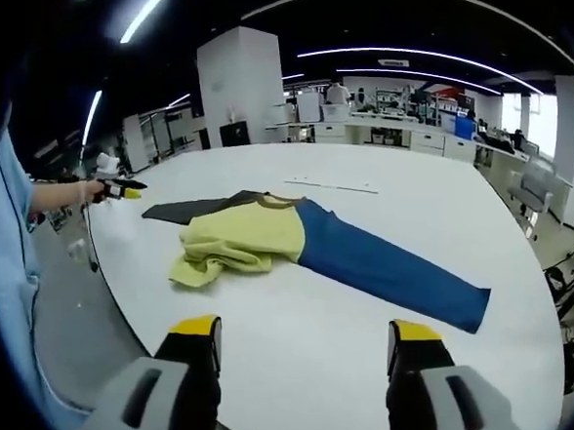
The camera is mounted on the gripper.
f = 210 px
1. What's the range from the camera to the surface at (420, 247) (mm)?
approximately 310 mm
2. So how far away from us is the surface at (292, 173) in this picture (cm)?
approximately 72.4 cm
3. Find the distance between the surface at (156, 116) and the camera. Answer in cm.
approximately 490.5 cm
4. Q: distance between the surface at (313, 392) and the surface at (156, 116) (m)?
approximately 7.055 m
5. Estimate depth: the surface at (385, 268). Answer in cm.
approximately 28.0 cm
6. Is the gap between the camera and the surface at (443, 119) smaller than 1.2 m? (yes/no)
no
